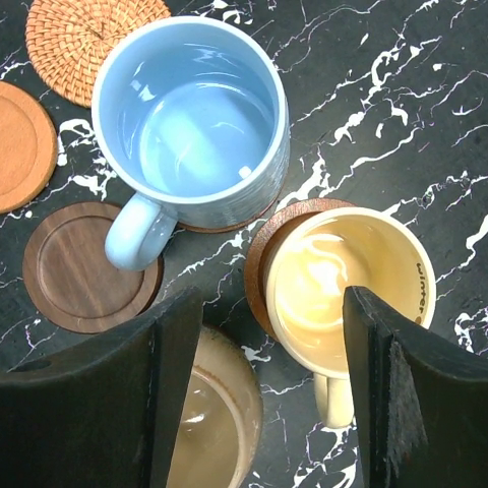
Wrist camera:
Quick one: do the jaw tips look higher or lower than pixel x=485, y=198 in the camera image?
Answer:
Lower
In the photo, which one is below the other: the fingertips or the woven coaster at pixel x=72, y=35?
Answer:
The fingertips
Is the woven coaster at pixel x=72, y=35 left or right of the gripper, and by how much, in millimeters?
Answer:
left by 138
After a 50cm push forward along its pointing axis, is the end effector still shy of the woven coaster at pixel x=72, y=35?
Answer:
No
